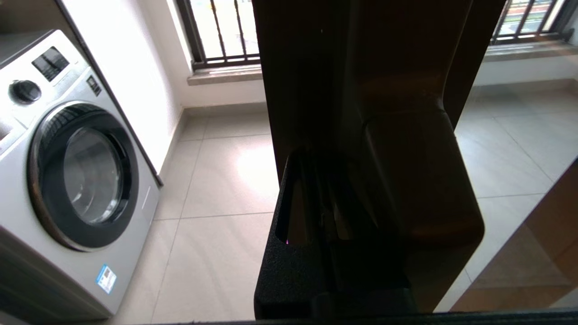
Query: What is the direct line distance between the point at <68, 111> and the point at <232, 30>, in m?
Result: Roughly 1.298m
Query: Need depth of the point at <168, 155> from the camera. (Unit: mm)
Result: Roughly 1755mm
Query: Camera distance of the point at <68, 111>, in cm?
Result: Roughly 91.4cm
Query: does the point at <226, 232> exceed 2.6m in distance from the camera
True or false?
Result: False
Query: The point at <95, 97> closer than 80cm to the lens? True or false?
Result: False
